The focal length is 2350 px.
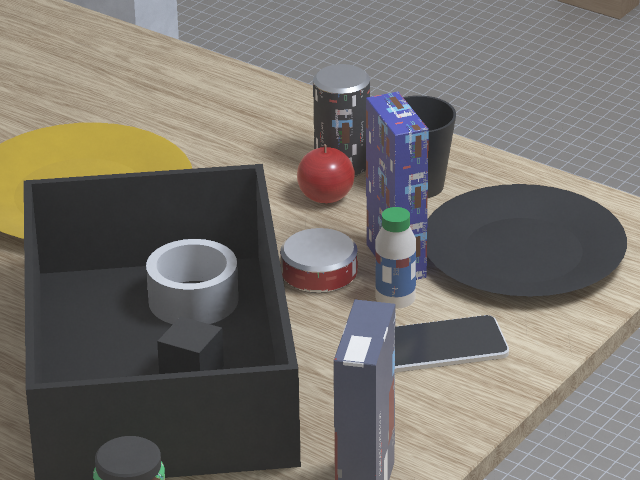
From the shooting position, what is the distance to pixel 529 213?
2681mm

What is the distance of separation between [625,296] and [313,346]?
35.0cm

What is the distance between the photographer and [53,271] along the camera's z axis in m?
2.60

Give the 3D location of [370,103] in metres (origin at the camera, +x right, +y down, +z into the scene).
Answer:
(0.054, -0.147, 2.528)

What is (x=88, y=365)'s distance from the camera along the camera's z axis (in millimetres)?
2453

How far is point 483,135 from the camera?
4209mm

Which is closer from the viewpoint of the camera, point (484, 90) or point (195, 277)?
point (195, 277)

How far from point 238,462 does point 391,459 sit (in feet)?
0.49

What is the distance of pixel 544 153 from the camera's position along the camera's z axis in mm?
4154

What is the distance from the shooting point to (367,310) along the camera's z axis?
7.225 feet

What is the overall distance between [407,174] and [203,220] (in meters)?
0.24

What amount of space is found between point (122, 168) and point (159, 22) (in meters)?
0.76

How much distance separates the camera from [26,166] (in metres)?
2.78

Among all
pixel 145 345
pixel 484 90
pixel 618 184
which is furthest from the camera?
pixel 484 90

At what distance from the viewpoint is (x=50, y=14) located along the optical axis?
122.81 inches

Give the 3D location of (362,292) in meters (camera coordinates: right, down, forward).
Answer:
(0.046, 0.057, 2.564)

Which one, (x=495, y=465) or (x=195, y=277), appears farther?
(x=195, y=277)
